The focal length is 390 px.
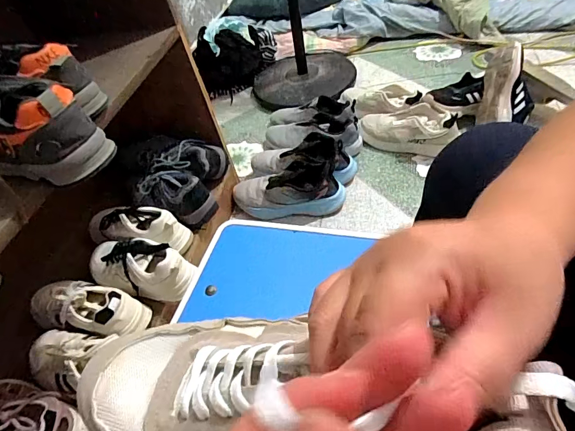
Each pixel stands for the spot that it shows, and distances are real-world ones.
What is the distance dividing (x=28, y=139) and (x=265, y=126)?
2.896 ft

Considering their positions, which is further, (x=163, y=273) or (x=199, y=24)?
(x=199, y=24)

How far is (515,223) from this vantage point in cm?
17.5

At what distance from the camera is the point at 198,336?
0.271 m

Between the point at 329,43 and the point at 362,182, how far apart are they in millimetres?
702

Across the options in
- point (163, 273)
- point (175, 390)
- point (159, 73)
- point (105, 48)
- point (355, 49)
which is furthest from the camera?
point (355, 49)

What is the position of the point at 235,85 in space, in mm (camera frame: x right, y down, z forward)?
(-200, -502, 1485)

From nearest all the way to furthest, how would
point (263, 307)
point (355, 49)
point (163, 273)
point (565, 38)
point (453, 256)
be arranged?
point (453, 256), point (263, 307), point (163, 273), point (565, 38), point (355, 49)

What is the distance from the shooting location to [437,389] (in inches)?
5.26

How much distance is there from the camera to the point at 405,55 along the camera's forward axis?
1353 mm

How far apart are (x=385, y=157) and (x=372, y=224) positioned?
0.761 feet

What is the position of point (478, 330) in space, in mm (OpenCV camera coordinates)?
(69, 41, 143)

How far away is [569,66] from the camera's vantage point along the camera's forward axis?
1.125 m

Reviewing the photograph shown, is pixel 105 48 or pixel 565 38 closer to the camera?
pixel 105 48

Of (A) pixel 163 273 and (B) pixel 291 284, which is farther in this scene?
(A) pixel 163 273

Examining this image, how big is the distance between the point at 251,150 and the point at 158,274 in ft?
2.001

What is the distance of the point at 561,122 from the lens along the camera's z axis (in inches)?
10.88

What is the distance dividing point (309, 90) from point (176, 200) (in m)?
0.674

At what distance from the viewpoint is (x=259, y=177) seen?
103.0cm

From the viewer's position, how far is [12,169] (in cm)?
48.2

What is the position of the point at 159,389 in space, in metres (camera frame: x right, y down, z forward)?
(-0.078, 0.106, 0.247)

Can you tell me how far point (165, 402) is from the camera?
240 millimetres

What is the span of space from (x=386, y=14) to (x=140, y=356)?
150.8 cm
